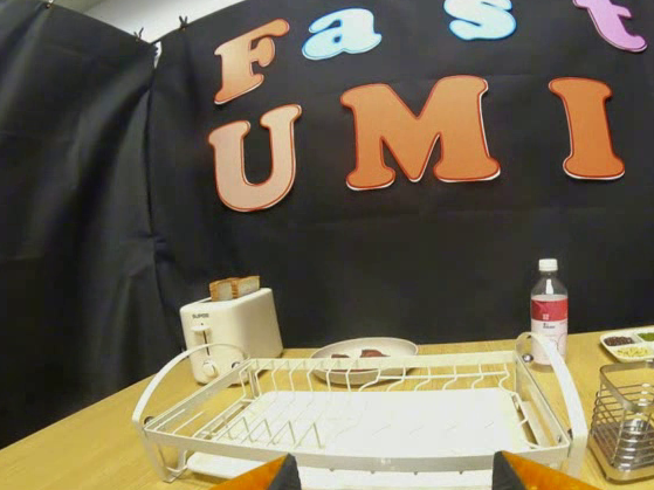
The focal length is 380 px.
How far away from the viewer does the spot at (181, 225) sit? No need to be exact. Use a full sentence.

In this image, the depth of the spot at (181, 225) is roughly 1.03 meters.

Need to know if the spot at (229, 294) is further from the camera than the spot at (153, 187). (yes/no)

No.

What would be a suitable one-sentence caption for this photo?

A dish rack, a toaster and other kitchen items sit on a wooden table in front of a backdrop with large cut-out letters.

Estimate the distance from the camera to the spot at (159, 83). No need to be exact. Use a full sentence.

The image puts the spot at (159, 83) at a depth of 1.07 meters.

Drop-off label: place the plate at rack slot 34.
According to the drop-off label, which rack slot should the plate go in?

The plate should go in rack slot 34.

Compared to the white two-slot toaster at pixel (231, 329), how much farther from the lens is the spot at (89, 200)? No need to be exact. Use a full sentence.

Depth-wise, the spot at (89, 200) exceeds the white two-slot toaster at pixel (231, 329) by 0.29 meters.

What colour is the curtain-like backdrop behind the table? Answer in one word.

Black

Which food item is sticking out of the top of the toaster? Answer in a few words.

Sliced bread

